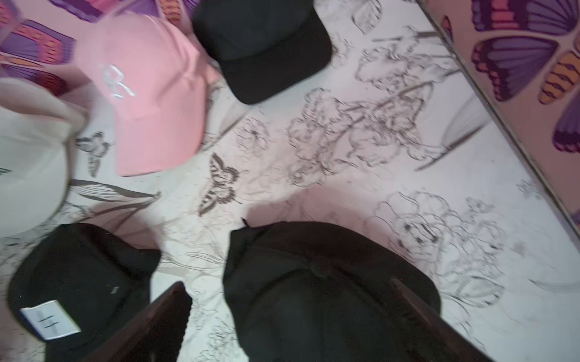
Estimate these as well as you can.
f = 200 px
| in-plane offset from the gripper's centerline to the black cap seen at (266, 39) | Left 0.031 m / up 0.125 m. |
| planar fingertip move to the pink cap seen at (146, 65) | Left 0.183 m / up 0.091 m. |
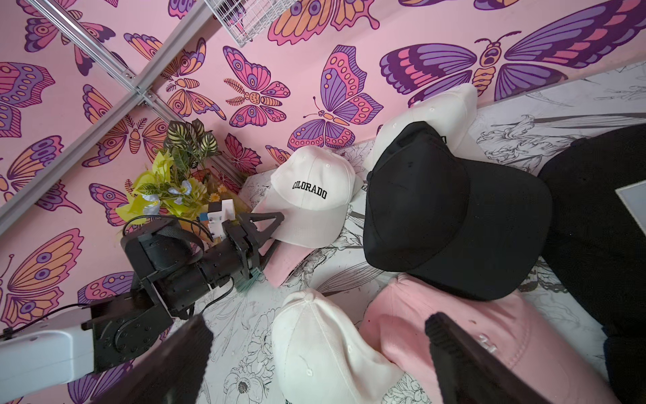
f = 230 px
| in-plane offset from the gripper's centerline to the cream-white cap seen at (447, 111) | Right 0.211 m / up 0.040 m. |
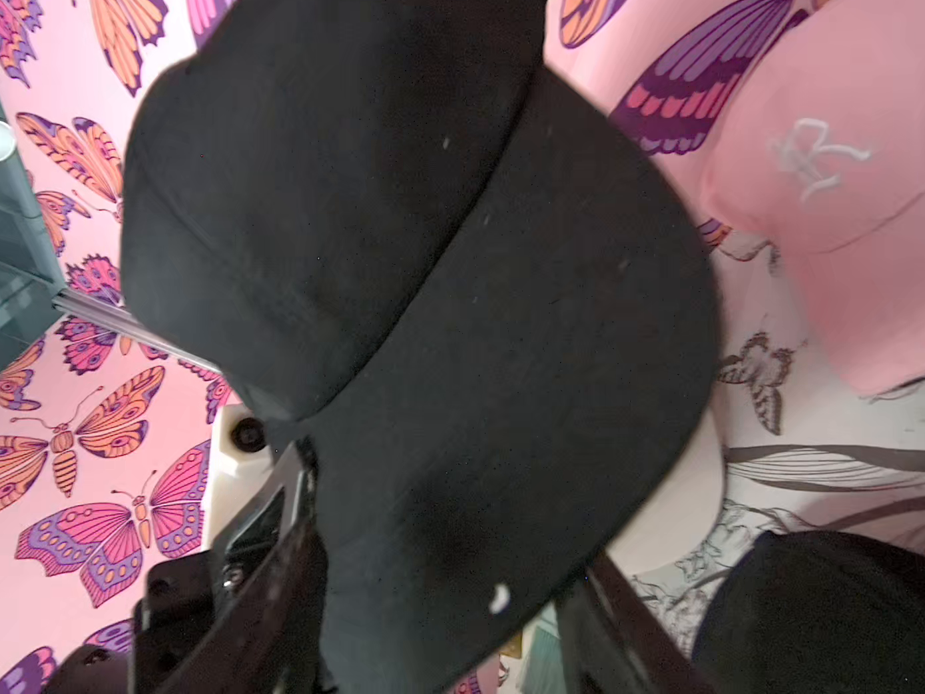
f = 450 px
| in-plane offset from the gripper's centerline to the pink cap seen at (900, 148) | Right 0.229 m / up 0.046 m. |
